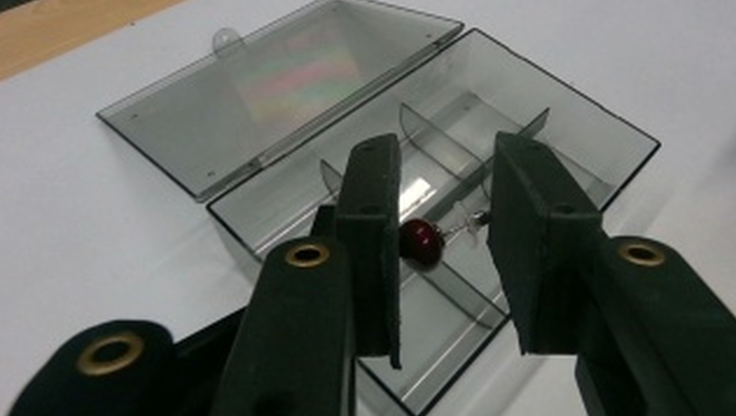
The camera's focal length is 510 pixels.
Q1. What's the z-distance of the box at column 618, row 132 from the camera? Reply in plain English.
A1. The box at column 618, row 132 sits about 25.4 cm away.

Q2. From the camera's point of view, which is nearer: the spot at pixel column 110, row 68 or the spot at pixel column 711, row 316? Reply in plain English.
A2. It looks like the spot at pixel column 711, row 316 is nearer.

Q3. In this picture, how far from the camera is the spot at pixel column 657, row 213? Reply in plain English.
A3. Approximately 27.3 cm.

